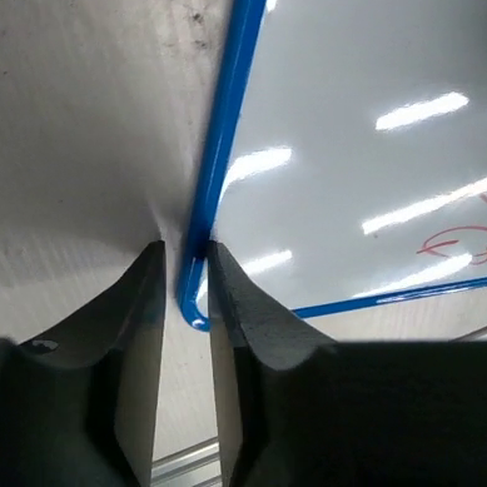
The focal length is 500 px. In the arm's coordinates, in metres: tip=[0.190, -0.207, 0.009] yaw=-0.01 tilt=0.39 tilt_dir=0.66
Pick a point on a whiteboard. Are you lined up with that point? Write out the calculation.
Whiteboard: pixel (392, 177)
Spot straight below the gripper: (168, 243)
Error right in the picture ≈ 0.078 m
Error up in the picture ≈ 0.010 m
Picture right, in the arm's axes = (cos(yaw), sin(yaw)) = (cos(-0.01), sin(-0.01)) = (1.000, -0.010)
Picture up, in the arm's axes = (-sin(yaw), cos(yaw)) = (0.010, 1.000)
Move = error right * picture right + error up * picture up = 0.078 * (1.000, -0.010) + 0.010 * (0.010, 1.000) = (0.078, 0.009) m
New position = tip + move = (0.190, -0.207) + (0.078, 0.009) = (0.268, -0.198) m
Distance to move = sqrt(0.078^2 + 0.009^2) = 0.079 m
Lined up (within 0.02 m)? 0.079 >= 0.02, so no
